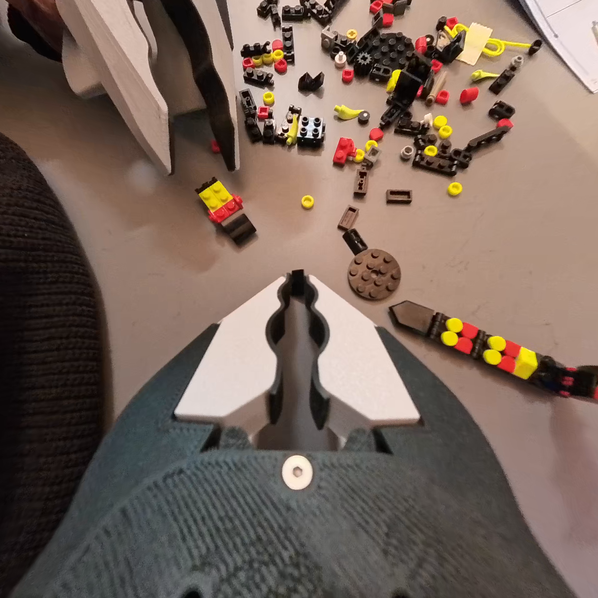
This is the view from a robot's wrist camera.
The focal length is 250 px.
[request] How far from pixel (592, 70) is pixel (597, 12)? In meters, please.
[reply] 0.049m
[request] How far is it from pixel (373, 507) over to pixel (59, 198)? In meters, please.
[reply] 0.244m
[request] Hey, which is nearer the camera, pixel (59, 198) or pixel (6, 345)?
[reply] pixel (6, 345)
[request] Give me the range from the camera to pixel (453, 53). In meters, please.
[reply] 0.174m
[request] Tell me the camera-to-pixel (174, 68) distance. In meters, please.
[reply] 0.148m
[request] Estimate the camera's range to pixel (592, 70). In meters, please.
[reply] 0.174m
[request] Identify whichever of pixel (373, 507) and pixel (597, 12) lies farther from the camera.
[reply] pixel (597, 12)
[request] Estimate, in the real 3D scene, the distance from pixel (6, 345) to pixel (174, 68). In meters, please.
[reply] 0.174m
